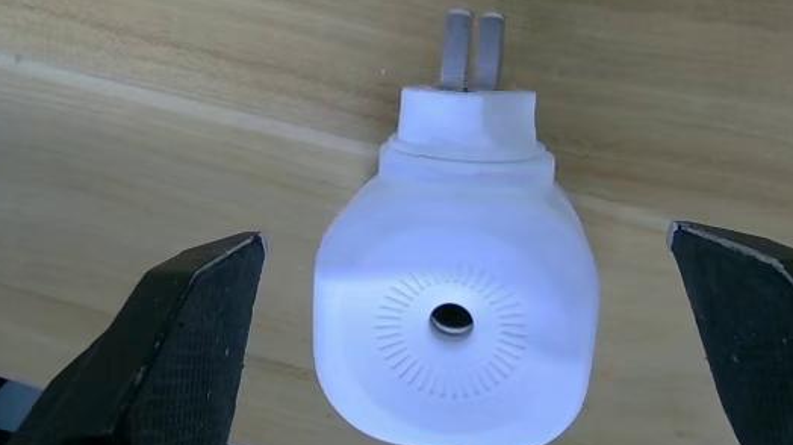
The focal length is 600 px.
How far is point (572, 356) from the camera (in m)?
0.10
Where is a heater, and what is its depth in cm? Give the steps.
Position in the image: (457, 292)
Edge pixels: (336, 218), (591, 247)
Size in the image = sqrt((591 - 336)^2 + (247 - 218)^2) = 257 px
Physical size: about 4.7 cm
Distance from the camera = focal length * physical size / size in the image = 600 * 4.7 / 257 = 11.0 cm
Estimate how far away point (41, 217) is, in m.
0.17
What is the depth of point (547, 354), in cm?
10.3
